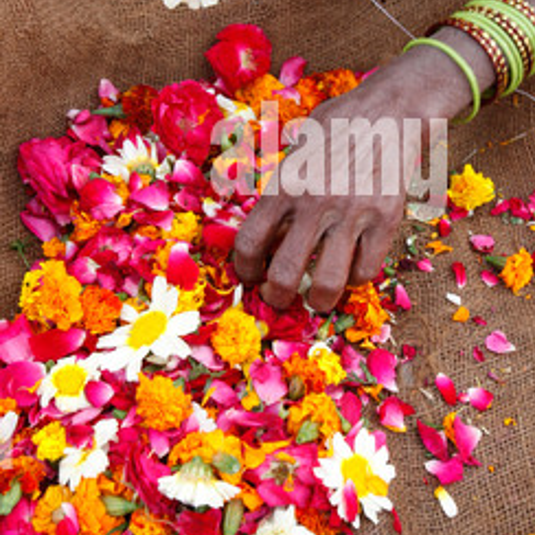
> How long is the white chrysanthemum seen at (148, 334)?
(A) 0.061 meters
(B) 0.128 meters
A
